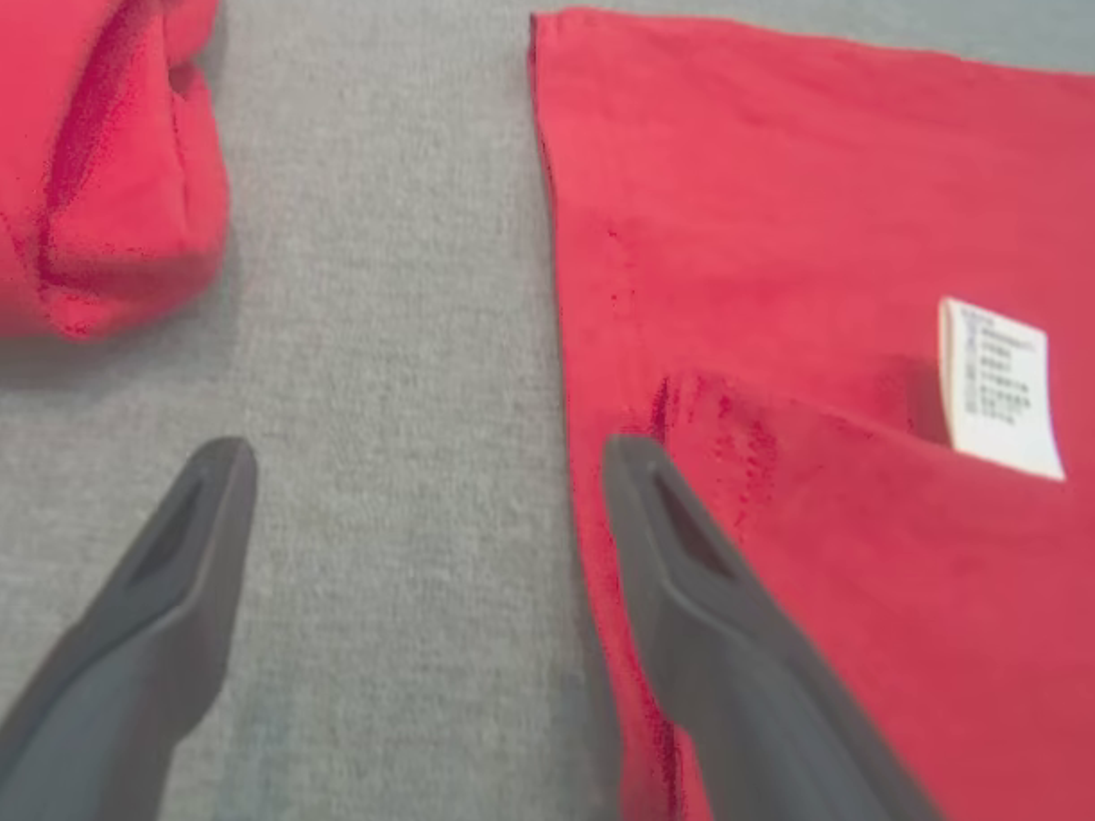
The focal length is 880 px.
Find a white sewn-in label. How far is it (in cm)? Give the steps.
Position in the image: (990, 346)
Endpoints: (987, 311), (1006, 464)
Span in pixels = √((1006 − 987)² + (464 − 311)²) = 154 px
True span ≈ 2.9 cm
Depth = focal length × true span / span in pixels = 880 × 2.9 / 154 = 16.6 cm
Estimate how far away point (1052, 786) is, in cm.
12.9
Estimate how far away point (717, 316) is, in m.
0.178
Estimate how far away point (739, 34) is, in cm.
23.4
